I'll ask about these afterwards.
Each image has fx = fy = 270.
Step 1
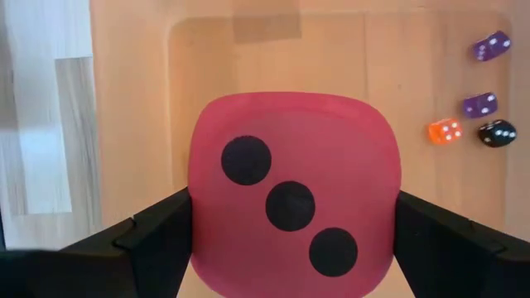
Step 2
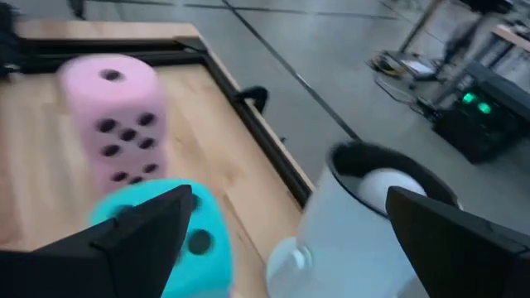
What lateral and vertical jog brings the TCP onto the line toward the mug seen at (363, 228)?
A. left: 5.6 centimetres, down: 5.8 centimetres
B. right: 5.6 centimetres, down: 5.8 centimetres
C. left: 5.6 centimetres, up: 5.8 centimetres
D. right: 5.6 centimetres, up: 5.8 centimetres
B
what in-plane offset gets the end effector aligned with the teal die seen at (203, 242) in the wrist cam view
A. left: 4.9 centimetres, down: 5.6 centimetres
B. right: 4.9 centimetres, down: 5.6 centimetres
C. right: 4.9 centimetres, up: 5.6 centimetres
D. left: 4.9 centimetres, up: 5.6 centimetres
A
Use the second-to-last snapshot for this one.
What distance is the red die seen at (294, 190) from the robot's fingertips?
2.0 centimetres
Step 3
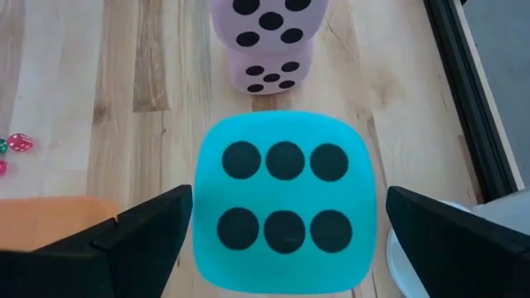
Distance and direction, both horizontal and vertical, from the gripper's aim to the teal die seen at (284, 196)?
left: 0.3 centimetres, down: 0.2 centimetres
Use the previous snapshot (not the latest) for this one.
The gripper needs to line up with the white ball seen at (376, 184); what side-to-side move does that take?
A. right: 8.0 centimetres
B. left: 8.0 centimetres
A
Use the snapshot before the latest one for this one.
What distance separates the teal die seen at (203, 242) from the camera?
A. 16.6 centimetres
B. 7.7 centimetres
A
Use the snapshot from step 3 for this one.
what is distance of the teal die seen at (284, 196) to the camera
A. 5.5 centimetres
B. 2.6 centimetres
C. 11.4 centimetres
C
